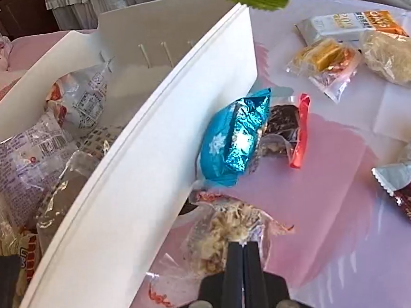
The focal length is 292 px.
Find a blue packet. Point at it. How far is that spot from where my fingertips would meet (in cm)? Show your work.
Where the fingertips would meet: pixel (243, 255), depth ≈ 12.9 cm
Blue packet: pixel (234, 141), depth ≈ 18.6 cm
Forward = object depth - fingertip depth = 18.6 - 12.9 = 5.7 cm
Right of the fingertips ≈ -0.5 cm
Down from the fingertips ≈ -5.8 cm
Straight-line distance = √(forward² + right² + down²) = √(5.7² + (-0.5)² + (-5.8)²) = 8.1 cm
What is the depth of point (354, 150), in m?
0.207
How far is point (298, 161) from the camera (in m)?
0.205
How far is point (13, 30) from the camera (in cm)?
213.9
